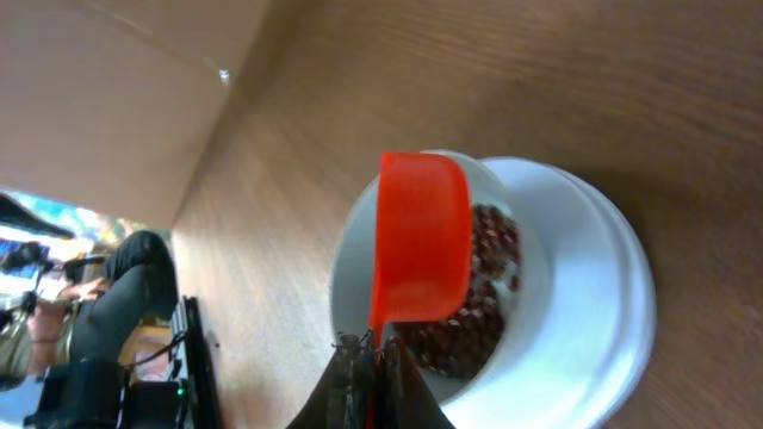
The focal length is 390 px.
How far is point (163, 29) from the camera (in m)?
0.76
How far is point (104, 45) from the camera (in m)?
0.73
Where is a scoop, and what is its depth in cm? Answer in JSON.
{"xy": [422, 261], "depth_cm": 10.0}
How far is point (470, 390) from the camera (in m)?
0.14
